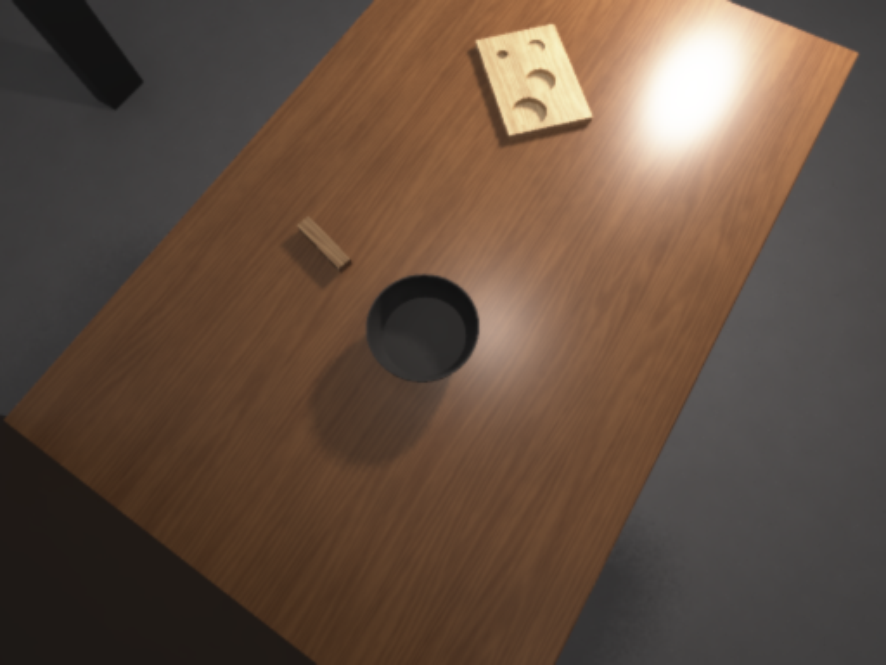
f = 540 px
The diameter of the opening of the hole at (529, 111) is 4.0 cm.
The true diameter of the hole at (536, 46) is 2.1 cm.
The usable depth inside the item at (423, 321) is 2.9 cm.
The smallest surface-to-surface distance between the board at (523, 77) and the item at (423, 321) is 20.1 cm.
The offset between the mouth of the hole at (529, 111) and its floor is 0.8 cm.
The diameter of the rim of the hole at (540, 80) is 3.5 cm.
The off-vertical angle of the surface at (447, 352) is 89°.
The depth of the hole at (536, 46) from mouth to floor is 0.4 cm.
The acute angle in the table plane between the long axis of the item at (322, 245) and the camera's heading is 38°.
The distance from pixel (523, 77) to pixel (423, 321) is 32.3 cm.
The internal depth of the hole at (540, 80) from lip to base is 0.7 cm.
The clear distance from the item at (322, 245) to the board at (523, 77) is 22.8 cm.
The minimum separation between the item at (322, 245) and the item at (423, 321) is 6.4 cm.
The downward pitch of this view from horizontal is 71°.
